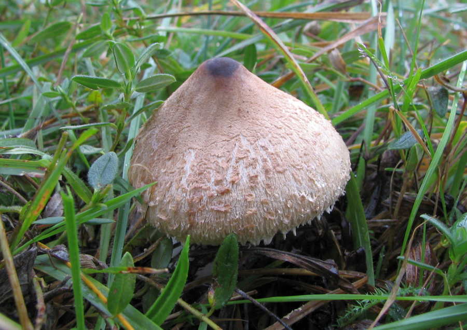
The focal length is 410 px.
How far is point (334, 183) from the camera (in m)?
0.08
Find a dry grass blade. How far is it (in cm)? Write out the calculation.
Pixel: (273, 14)
Edges: (126, 18), (369, 16)
Span in pixels = sqrt((369 - 126)^2 + (18 - 16)^2) = 243 px
Real span: about 7.9 cm
Depth = focal length * real span / span in pixels = 410 * 7.9 / 243 = 13.3 cm
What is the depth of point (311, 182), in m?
0.08
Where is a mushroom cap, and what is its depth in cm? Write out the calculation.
Pixel: (235, 159)
Edges: (133, 155), (349, 162)
Span in pixels = sqrt((349 - 133)^2 + (162 - 155)^2) = 216 px
Real span: about 4.2 cm
Depth = focal length * real span / span in pixels = 410 * 4.2 / 216 = 8.0 cm
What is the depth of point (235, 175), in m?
0.08
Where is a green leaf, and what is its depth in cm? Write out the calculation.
Pixel: (87, 215)
Edges: (14, 250), (154, 183)
Span in pixels = sqrt((154 - 14)^2 + (250 - 183)^2) = 155 px
Real span: about 2.8 cm
Depth = focal length * real span / span in pixels = 410 * 2.8 / 155 = 7.4 cm
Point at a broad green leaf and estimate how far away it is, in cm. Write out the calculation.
Pixel: (172, 288)
Edges: (155, 322), (189, 236)
Span in pixels = sqrt((189 - 155)^2 + (322 - 236)^2) = 92 px
Real span: about 1.5 cm
Depth = focal length * real span / span in pixels = 410 * 1.5 / 92 = 6.7 cm
